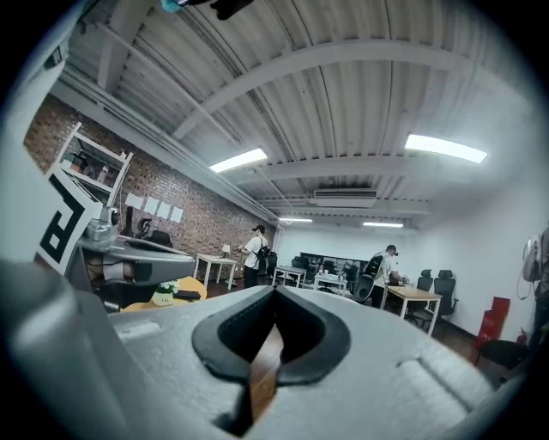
Prompt: Where along the depth axis is the surface at (291,213), counting from the camera? Measure in m.
Response: 5.59 m

Prompt: What is the distance between the camera and the surface at (305,127)? Measure in m.
Response: 1.65 m

Prompt: So how far away from us is the surface at (359,179) in this picture? Measure in m.
Response: 2.48 m

Prompt: Please determine whether the surface at (165,217) is closer to the camera than the surface at (308,266).
Response: yes

Prompt: What's the camera's distance to the surface at (300,259)? Measure in m.
Response: 5.28 m

